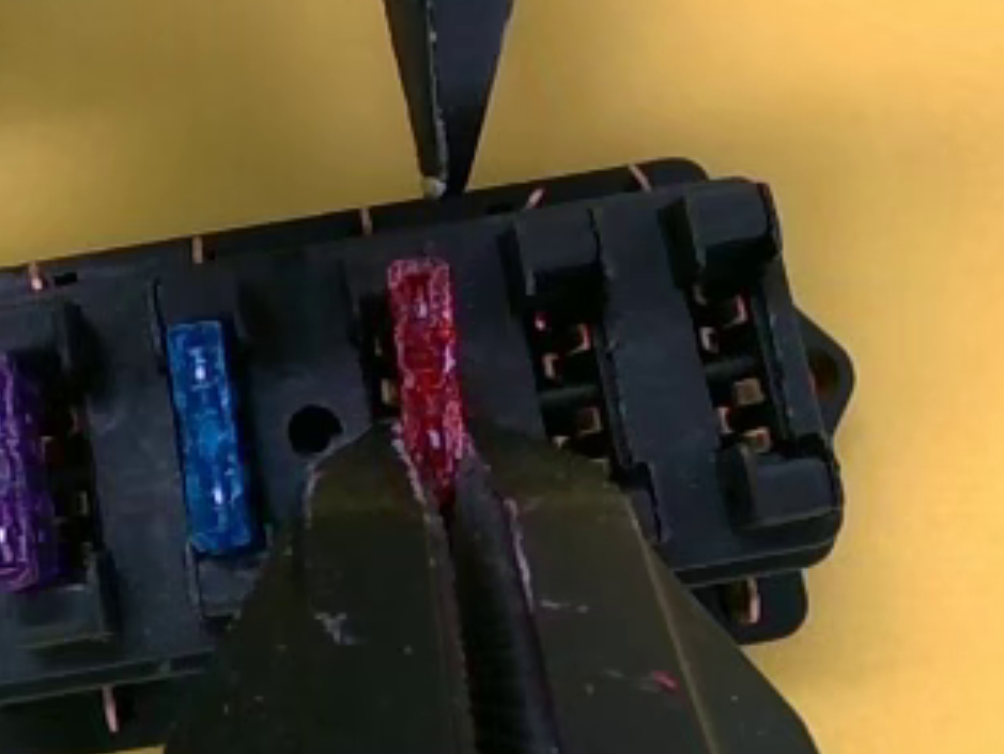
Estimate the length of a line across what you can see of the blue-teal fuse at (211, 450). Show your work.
Physical size ≈ 2.2 cm
Endpoints: (194, 321), (225, 553)
Size in the image = sqrt((225 - 194)^2 + (553 - 321)^2) = 234 px
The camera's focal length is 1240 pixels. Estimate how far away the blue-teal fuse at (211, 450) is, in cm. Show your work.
Depth = focal length * physical size / size in the image = 1240 * 2.2 / 234 = 11.7 cm
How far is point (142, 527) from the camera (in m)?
0.12
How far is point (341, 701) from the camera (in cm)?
6.4
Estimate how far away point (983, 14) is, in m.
0.14
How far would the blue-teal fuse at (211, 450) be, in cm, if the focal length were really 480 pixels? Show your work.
Depth = focal length * physical size / size in the image = 480 * 2.2 / 234 = 4.5 cm
